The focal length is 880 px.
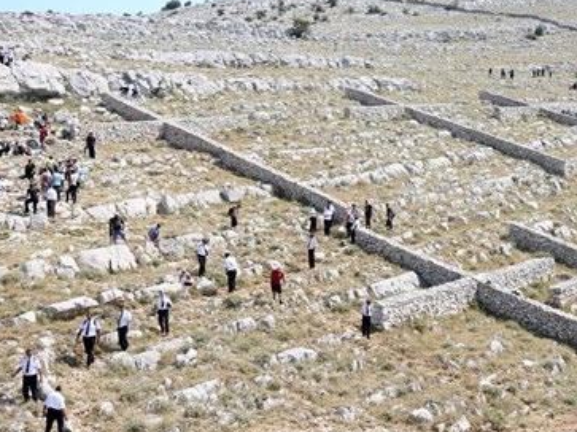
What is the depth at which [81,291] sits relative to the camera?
23707 millimetres

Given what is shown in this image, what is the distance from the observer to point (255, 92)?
49584 mm

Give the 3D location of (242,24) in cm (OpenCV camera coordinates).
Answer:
(-388, -1635, 7492)

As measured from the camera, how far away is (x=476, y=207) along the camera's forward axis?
3488 centimetres

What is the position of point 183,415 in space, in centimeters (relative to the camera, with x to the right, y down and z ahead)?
(-214, 411, 1851)

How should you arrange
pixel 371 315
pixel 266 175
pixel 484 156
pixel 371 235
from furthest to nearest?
pixel 484 156, pixel 266 175, pixel 371 235, pixel 371 315

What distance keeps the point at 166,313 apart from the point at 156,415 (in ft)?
13.4

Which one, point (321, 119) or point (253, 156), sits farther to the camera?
point (321, 119)

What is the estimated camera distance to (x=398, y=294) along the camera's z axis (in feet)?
85.9

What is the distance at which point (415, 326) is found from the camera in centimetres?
2465

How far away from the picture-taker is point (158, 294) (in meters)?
23.9

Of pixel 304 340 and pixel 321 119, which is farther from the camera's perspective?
pixel 321 119

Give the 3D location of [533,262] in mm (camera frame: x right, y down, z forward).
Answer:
(8171, 1574, 28694)

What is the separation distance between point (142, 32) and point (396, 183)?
34.2m

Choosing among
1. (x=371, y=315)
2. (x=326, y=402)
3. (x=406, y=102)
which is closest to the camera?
(x=326, y=402)

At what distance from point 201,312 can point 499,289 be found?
30.0 ft

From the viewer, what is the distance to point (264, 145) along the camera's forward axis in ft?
132

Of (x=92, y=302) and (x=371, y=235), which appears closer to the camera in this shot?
(x=92, y=302)

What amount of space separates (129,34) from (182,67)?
1300 cm

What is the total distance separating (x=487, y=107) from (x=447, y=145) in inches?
399

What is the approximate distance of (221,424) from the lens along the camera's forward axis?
721 inches

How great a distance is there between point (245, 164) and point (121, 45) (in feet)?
79.1

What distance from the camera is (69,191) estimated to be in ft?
99.3
